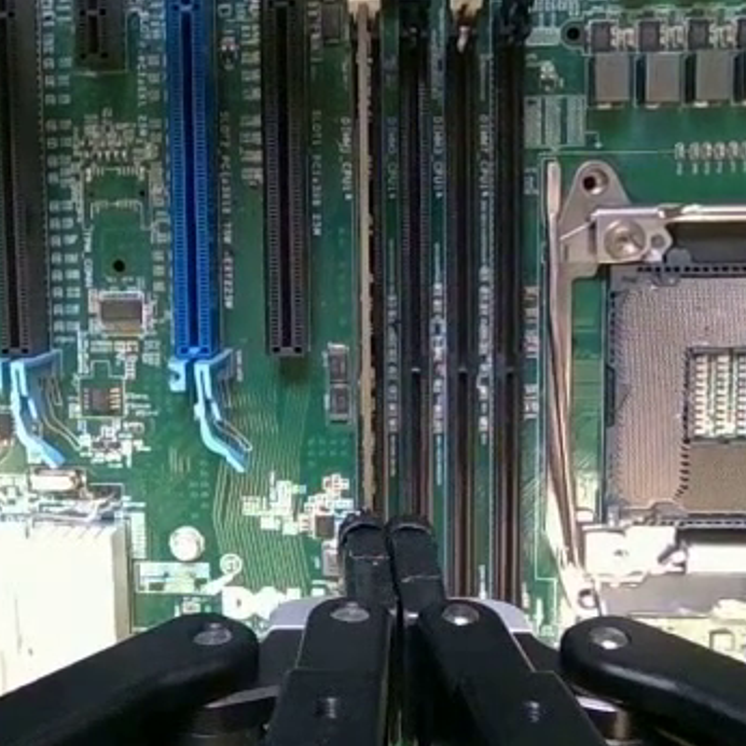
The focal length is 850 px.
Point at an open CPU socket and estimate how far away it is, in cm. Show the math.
Location: (723, 387)
Edge pixels: (721, 522), (730, 265)
Size in pixels = √((730 − 721)² + (522 − 265)²) = 257 px
Real size ≈ 5.7 cm
Depth = focal length × real size / size in pixels = 850 × 5.7 / 257 = 18.9 cm
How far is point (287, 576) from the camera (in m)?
0.199
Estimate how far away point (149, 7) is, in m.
0.191
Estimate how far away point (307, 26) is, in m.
0.188
